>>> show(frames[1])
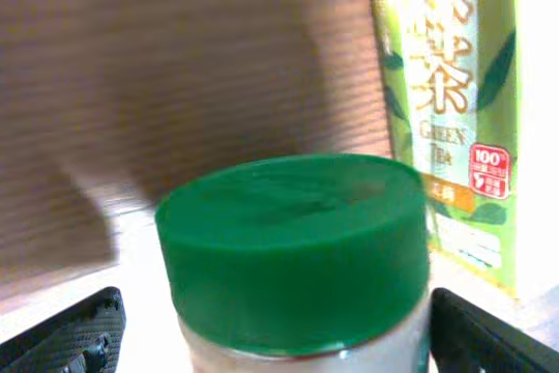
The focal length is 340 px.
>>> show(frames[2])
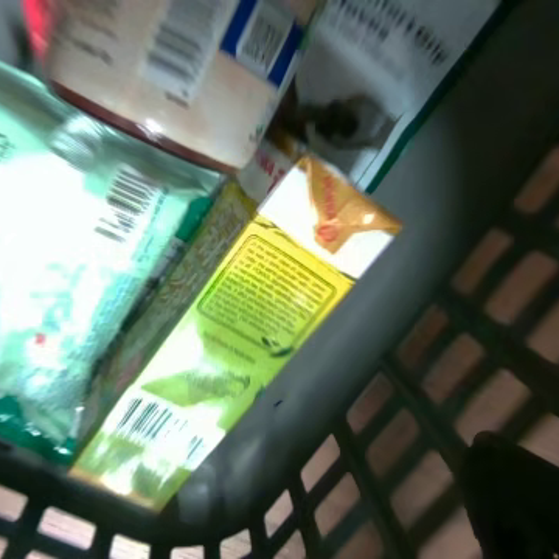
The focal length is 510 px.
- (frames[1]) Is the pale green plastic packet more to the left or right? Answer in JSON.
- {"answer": "right"}
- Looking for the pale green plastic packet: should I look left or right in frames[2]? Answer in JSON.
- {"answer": "left"}
